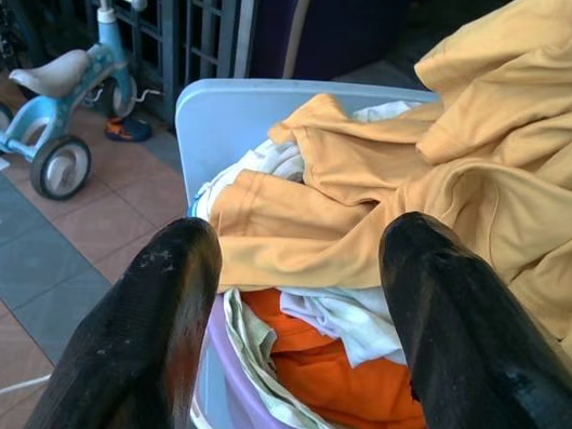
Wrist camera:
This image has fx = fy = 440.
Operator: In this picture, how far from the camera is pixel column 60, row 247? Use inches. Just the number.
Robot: 38.7
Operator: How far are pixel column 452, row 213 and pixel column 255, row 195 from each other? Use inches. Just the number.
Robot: 5.2
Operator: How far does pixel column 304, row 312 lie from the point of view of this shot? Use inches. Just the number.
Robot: 10.8
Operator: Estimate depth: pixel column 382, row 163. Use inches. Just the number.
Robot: 11.3
